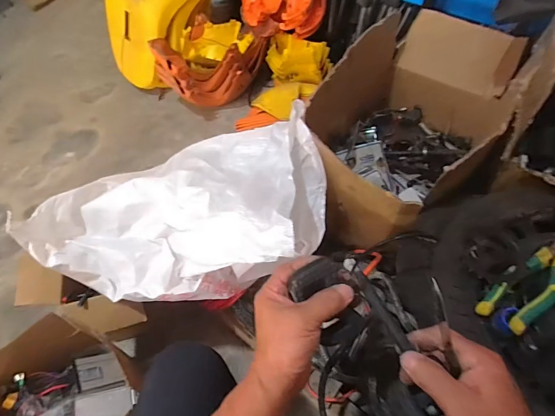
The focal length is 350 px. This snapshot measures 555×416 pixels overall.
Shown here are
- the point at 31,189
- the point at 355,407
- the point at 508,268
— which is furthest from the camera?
the point at 31,189

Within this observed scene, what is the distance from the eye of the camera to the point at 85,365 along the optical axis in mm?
656

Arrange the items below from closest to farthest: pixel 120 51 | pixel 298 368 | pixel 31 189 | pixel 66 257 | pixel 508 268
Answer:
1. pixel 298 368
2. pixel 508 268
3. pixel 66 257
4. pixel 31 189
5. pixel 120 51

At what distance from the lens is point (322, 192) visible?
64.1 cm

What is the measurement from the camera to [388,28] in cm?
84.8

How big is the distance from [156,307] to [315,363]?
0.482m

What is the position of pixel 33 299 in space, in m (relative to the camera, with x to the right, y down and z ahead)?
(-0.479, 0.181, 0.654)

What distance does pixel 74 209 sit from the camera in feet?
1.929

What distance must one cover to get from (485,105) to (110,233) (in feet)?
3.027

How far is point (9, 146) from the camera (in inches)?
50.22

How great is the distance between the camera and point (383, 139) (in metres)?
0.991

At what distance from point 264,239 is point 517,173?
522 mm

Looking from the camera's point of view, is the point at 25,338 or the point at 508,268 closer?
the point at 508,268

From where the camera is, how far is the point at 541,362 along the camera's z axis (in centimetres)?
43.8

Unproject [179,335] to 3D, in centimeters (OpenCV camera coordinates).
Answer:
(-27.4, 35.6, 95.6)

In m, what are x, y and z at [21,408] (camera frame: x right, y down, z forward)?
(-0.422, 0.330, 0.548)

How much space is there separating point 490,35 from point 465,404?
2.943 ft

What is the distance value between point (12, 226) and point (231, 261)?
0.327 meters

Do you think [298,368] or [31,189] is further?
[31,189]

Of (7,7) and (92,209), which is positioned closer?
(92,209)

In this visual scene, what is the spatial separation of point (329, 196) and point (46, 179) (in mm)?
1046

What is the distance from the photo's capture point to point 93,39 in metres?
1.704

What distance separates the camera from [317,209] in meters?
0.646
